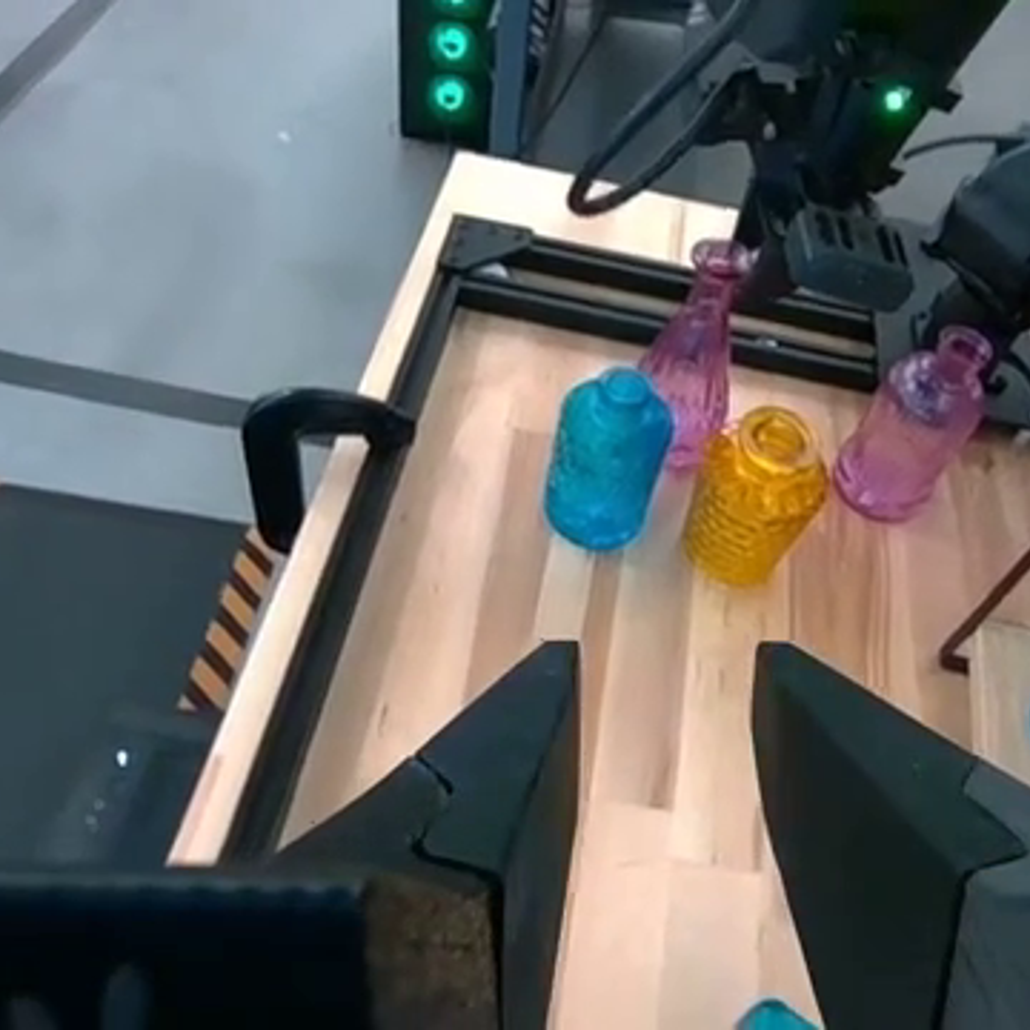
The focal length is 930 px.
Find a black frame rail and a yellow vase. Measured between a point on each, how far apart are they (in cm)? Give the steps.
Black frame rail: at (510, 273), depth ≈ 69.0 cm
Yellow vase: at (756, 499), depth ≈ 49.3 cm
Offset in the image plane ≈ 22.8 cm
Depth offset = 69.0 − 49.3 = 19.7 cm
Distance = √(offset in the image plane² + depth offset²) = √(22.8² + 19.7²) = 30.1 cm
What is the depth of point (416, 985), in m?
0.037
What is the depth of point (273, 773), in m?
0.442
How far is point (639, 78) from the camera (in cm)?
252.3
